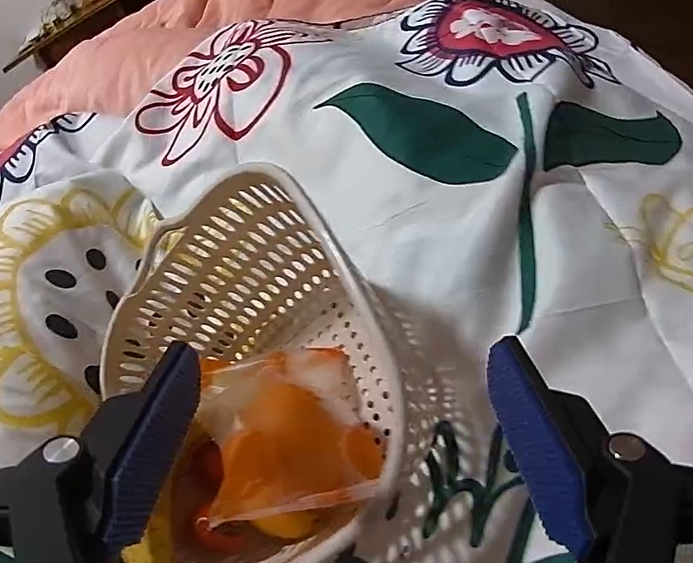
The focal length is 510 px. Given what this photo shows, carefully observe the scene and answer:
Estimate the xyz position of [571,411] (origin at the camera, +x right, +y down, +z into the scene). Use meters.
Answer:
(0.043, 0.026, 0.089)

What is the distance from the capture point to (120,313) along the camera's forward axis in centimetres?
26.0

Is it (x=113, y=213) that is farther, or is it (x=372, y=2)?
(x=372, y=2)

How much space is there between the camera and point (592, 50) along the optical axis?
0.458 meters

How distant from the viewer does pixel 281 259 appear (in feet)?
0.837

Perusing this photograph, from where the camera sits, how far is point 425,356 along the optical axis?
22.1 cm

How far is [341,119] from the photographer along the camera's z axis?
0.330 m

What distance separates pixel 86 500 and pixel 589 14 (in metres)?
2.011

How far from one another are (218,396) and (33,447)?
9.3cm

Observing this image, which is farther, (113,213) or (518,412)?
(113,213)

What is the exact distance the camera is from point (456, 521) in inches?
6.96

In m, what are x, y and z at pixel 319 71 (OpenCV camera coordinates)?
(-0.021, -0.160, 0.367)

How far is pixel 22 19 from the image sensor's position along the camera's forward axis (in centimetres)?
218.5

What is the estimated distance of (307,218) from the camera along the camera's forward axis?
0.183m

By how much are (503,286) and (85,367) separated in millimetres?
220

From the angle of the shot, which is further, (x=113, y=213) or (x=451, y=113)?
(x=113, y=213)

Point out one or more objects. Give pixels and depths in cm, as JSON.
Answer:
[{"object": "bag", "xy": [291, 446], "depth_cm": 18.5}, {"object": "basket", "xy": [249, 262], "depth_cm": 25.9}]
